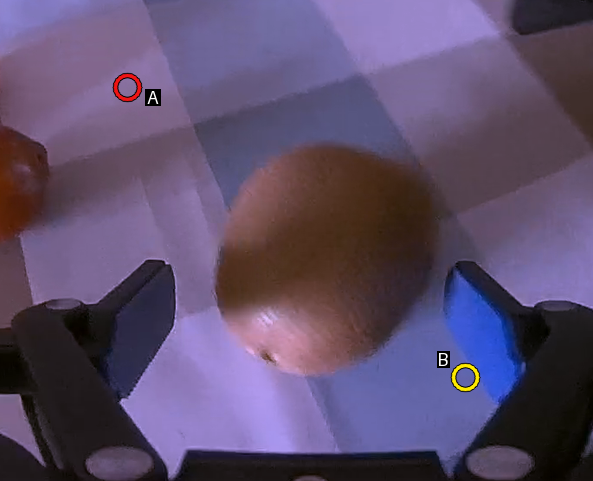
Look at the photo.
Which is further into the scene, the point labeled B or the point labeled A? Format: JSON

{"result": "point labeled A"}

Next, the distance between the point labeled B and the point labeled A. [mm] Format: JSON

{"result_mm": 145}

